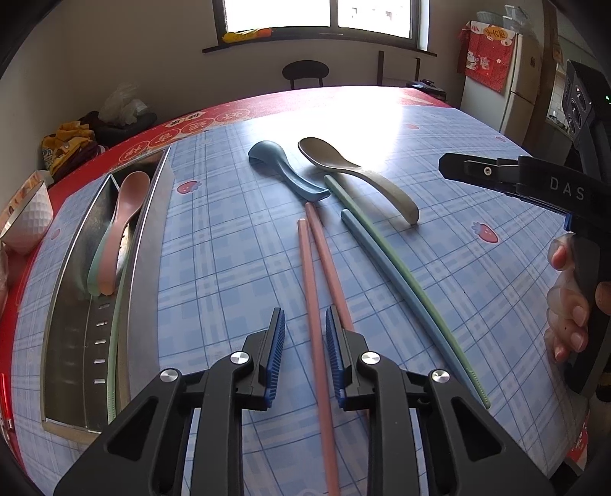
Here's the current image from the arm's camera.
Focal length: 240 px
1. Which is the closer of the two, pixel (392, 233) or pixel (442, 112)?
Pixel (392, 233).
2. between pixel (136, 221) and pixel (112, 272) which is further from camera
Pixel (136, 221).
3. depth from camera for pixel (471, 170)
Approximately 112 millimetres.
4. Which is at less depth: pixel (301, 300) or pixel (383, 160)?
Pixel (301, 300).
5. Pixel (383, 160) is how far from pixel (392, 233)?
Approximately 117 millimetres.
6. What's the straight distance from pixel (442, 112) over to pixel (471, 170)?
Approximately 469 millimetres.
